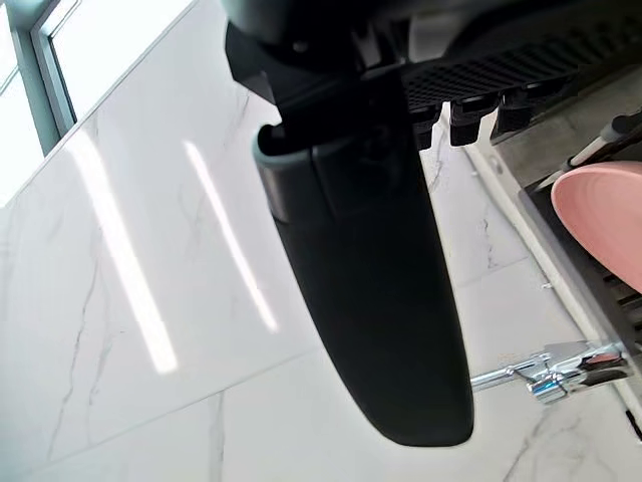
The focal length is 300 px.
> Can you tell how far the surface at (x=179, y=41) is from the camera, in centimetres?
67.0 cm
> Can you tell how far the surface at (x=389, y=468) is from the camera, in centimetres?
48.9 cm
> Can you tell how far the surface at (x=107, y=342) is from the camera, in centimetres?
73.2 cm
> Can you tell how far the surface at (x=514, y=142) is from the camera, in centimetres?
38.2 cm
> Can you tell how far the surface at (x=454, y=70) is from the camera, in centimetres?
5.7 cm
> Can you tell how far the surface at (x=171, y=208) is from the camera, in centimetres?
66.5 cm
